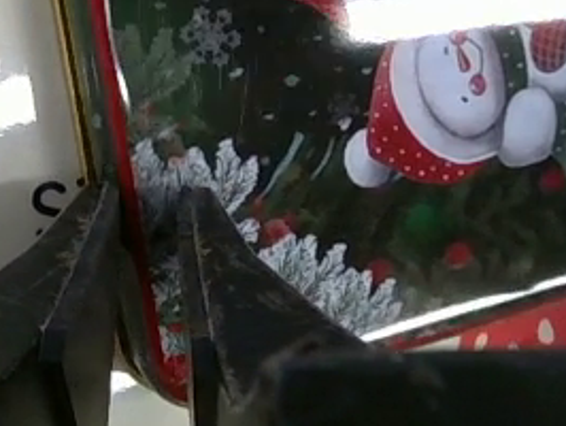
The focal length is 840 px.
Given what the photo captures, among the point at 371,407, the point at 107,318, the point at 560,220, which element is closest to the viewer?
the point at 371,407

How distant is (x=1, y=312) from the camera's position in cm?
8.7

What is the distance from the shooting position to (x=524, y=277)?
0.593 ft

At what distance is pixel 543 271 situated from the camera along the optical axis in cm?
18.3

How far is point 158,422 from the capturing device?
17.3cm

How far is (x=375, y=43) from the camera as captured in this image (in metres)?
0.16

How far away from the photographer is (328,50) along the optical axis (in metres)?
0.15

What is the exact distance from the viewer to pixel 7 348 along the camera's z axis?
2.99 inches

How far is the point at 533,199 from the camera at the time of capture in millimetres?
179

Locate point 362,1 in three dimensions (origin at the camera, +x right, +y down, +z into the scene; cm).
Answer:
(1.5, -4.0, 15.5)

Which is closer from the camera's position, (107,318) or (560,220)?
(107,318)

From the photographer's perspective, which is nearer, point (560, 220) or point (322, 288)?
point (322, 288)

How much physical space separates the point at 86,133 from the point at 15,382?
0.09 meters

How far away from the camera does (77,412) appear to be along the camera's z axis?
3.63 inches

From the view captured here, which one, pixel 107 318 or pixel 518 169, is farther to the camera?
pixel 518 169

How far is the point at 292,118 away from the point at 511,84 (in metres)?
0.05

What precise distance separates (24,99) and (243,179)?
4.2 cm

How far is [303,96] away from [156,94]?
1.10 inches

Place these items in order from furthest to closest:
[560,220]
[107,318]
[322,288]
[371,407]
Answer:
1. [560,220]
2. [322,288]
3. [107,318]
4. [371,407]

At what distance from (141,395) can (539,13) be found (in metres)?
0.11

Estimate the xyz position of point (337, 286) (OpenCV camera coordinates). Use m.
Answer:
(0.010, 0.013, 0.161)

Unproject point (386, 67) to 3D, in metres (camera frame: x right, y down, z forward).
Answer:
(0.019, -0.028, 0.159)
